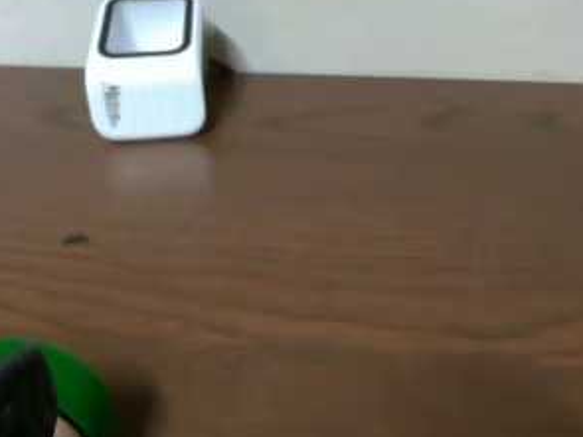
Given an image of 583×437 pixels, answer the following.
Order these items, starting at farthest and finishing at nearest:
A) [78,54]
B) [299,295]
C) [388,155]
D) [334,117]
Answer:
[78,54] > [334,117] > [388,155] > [299,295]

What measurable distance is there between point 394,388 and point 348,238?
0.12m

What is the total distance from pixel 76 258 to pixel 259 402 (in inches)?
6.46

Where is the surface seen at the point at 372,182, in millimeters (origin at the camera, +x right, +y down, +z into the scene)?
(58, -25, 453)

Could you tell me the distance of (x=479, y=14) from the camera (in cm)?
54.7

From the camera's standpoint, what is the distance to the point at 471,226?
0.40m

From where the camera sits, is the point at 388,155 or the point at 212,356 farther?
the point at 388,155

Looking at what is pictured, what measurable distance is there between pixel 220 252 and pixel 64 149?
196 mm

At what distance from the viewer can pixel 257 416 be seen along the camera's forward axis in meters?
0.30

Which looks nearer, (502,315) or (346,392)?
(346,392)

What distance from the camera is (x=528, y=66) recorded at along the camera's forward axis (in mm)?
565

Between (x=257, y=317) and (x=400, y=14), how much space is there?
337mm

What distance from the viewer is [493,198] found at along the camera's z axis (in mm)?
425

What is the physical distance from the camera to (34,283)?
38.8 centimetres

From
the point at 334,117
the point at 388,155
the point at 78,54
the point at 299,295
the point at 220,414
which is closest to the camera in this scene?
the point at 220,414

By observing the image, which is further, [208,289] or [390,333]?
[208,289]

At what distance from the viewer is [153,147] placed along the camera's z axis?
1.691 ft

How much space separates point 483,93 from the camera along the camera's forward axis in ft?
1.83

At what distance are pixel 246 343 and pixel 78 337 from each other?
8.7cm

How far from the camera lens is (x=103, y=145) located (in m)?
0.52

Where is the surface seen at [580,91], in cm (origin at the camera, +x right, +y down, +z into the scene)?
(26.2, -11.4, 55.0)

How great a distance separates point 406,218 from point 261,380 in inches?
6.01

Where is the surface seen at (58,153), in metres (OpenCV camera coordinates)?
(-0.179, -0.052, 0.519)
